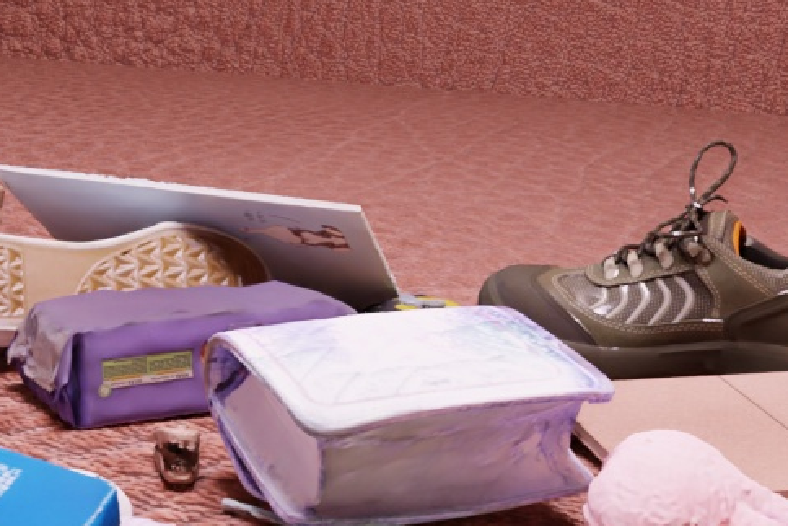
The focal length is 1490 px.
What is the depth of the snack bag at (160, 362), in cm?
85.6
